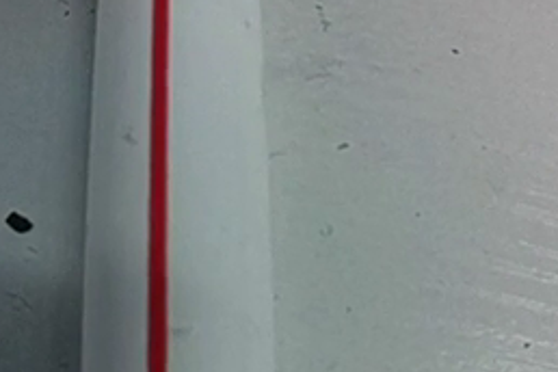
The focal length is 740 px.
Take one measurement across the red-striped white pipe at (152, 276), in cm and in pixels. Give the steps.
Actual size ≈ 2.5 cm
Edge pixels: (85, 276), (269, 276)
Size in pixels = 269 − 85 = 184 px
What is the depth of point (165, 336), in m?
0.092
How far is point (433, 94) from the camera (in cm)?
11.3
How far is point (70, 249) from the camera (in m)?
0.117
